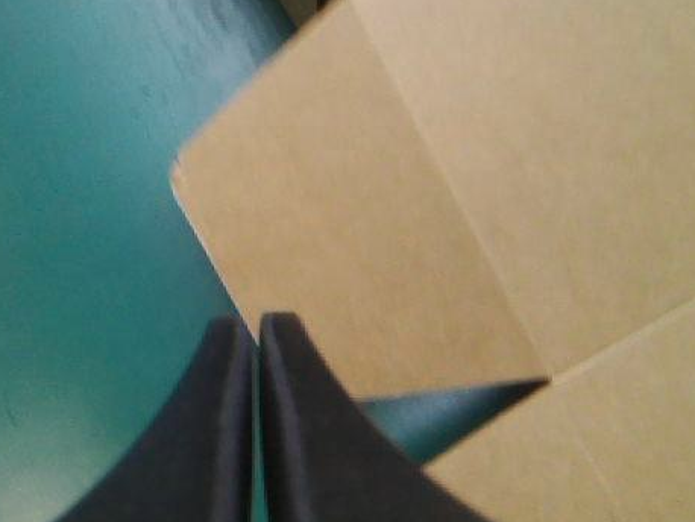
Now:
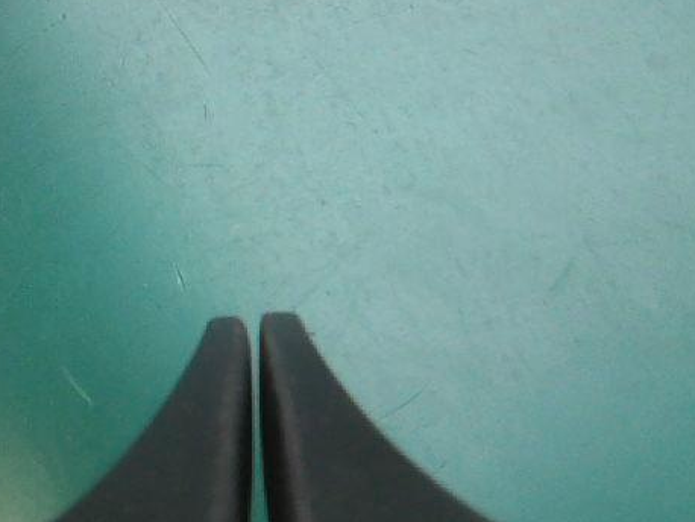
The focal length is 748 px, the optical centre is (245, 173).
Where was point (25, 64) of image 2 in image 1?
[115, 174]
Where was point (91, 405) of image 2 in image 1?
hidden
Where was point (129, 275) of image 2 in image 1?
hidden
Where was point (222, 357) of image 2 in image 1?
on the gripper
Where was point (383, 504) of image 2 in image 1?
on the gripper
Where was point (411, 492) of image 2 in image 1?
on the gripper
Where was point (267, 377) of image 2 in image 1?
on the gripper
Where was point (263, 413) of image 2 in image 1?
on the gripper
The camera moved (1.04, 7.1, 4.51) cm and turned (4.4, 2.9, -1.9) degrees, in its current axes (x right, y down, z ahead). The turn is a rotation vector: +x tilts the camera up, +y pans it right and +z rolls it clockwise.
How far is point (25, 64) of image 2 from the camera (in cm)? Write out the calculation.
In image 1: (115, 174)
Lens distortion: small
Without the rotation = (115, 174) rotated by (-4.4, -2.9, 1.9) degrees = (74, 227)
Shift in y = 227 - 64 = 163 px
Pixels from centre = 227 - 173 = 54 px
Depth = (focal length · move down - pixels from centre · move ahead) / shift = (748 · 7.1 - 54 · 4.51) / 163 = (5310.8 - 243.54) / 163 = 5067.26 / 163 = 31.1 cm
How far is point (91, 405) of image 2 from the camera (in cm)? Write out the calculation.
In image 1: hidden, so can't triangulate
Depth by eye ≈ 27.3 cm
